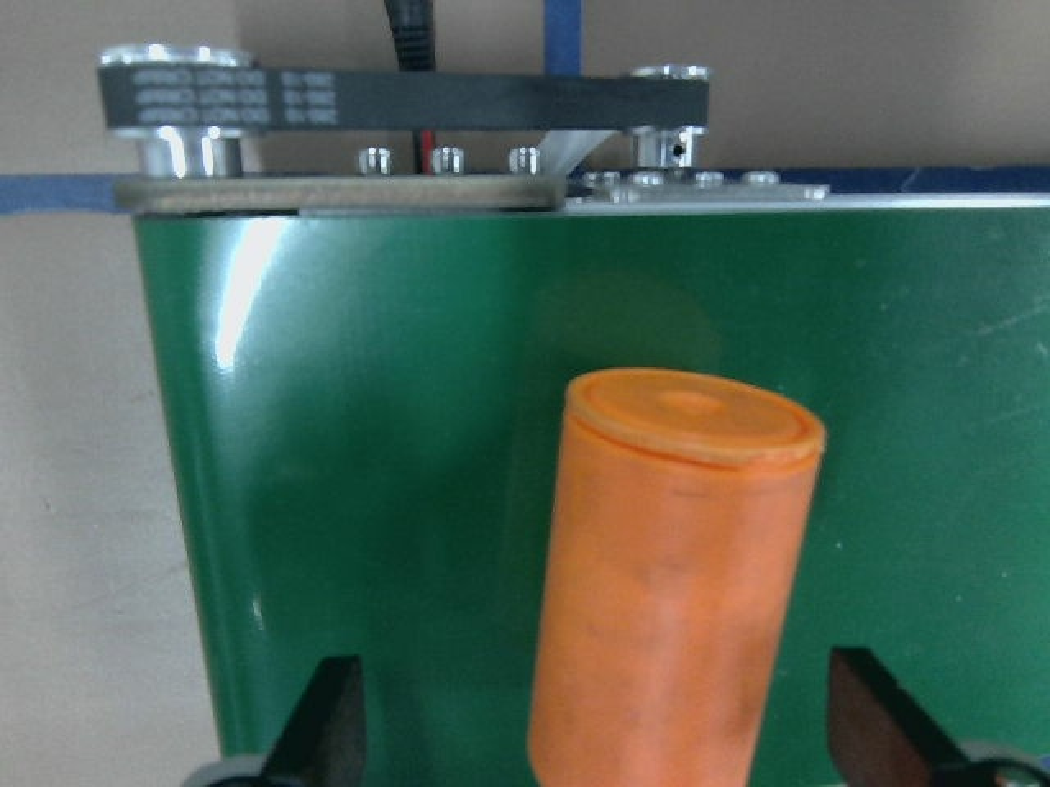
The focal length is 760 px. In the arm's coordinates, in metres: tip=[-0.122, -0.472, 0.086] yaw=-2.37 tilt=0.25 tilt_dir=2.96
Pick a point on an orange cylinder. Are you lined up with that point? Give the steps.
Orange cylinder: at (686, 471)
Spot straight below the gripper: (588, 668)
Error right in the picture ≈ 0.011 m
Error up in the picture ≈ 0.054 m
Picture right, in the arm's axes = (cos(yaw), sin(yaw)) = (cos(-2.37), sin(-2.37)) = (-0.717, -0.697)
Picture up, in the arm's axes = (-sin(yaw), cos(yaw)) = (0.697, -0.717)
Move = error right × picture right + error up × picture up = 0.011 × (-0.717, -0.697) + 0.054 × (0.697, -0.717) = (0.030, -0.046) m
Target = tip + move = (-0.122, -0.472) + (0.030, -0.046) = (-0.092, -0.518) m
Distance to move = √(0.030² + (-0.046)²) = 0.055 m
Lined up (within 0.02 m)? 0.055 ≥ 0.02, so no
